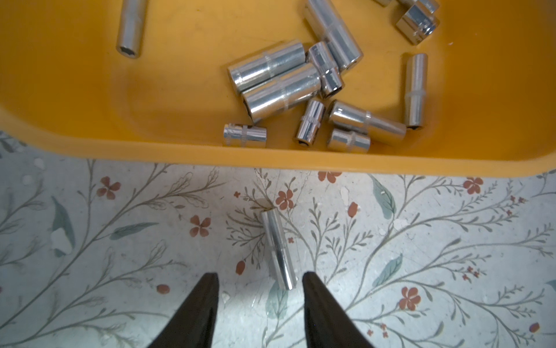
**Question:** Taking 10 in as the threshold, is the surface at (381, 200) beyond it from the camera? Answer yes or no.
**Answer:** No

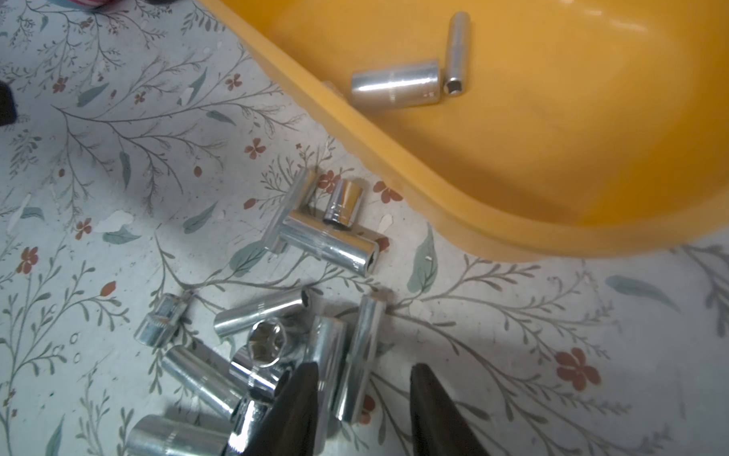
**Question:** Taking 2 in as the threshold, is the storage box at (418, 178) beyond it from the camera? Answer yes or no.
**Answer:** Yes

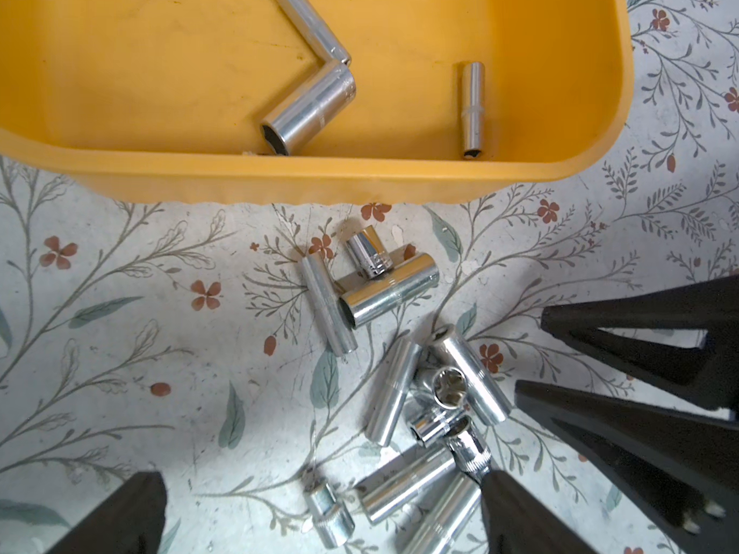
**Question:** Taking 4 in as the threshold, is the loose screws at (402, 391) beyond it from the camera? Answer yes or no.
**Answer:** Yes

